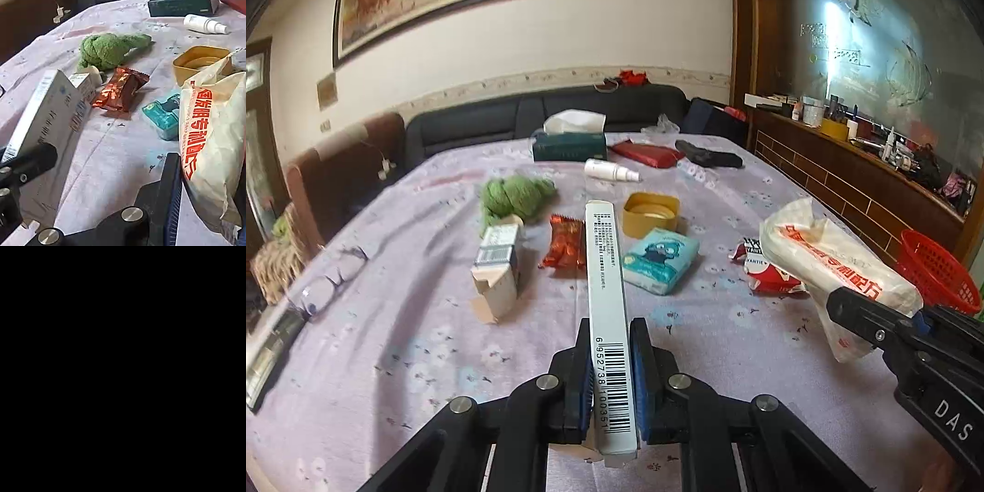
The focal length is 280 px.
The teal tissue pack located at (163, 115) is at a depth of 27cm.
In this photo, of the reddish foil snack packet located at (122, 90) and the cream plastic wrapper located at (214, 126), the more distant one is the reddish foil snack packet.
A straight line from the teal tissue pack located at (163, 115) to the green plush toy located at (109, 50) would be 19cm long.
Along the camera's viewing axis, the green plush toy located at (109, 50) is 42cm out.
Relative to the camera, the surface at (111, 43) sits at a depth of 42cm.
